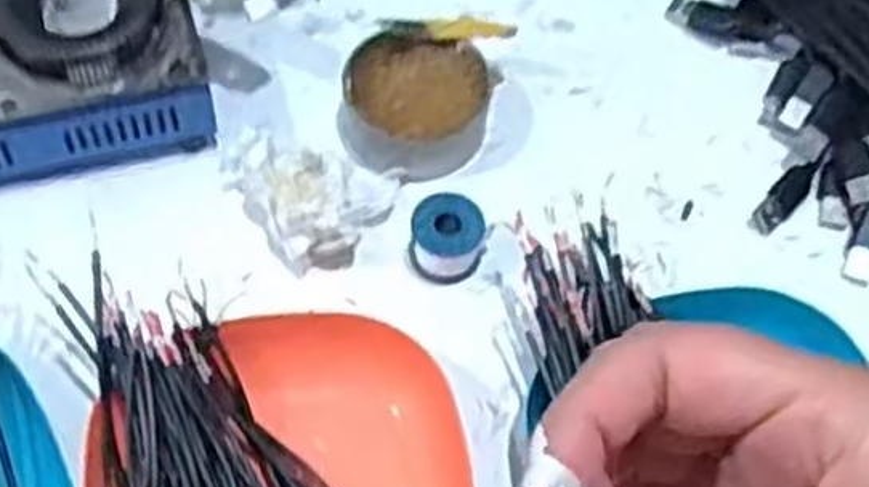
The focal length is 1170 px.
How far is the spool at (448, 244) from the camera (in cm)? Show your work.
Edges: (448, 192), (448, 284)
Physical size ~ 3.9 cm
Size in pixels = 284 - 192 = 92 px
Distance = focal length * physical size / size in pixels = 1170 * 3.9 / 92 = 49.6 cm
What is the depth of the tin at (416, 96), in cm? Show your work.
Edges: (342, 99), (492, 99)
Physical size ~ 6.6 cm
Size in pixels = 492 - 342 = 150 px
Distance = focal length * physical size / size in pixels = 1170 * 6.6 / 150 = 51.5 cm
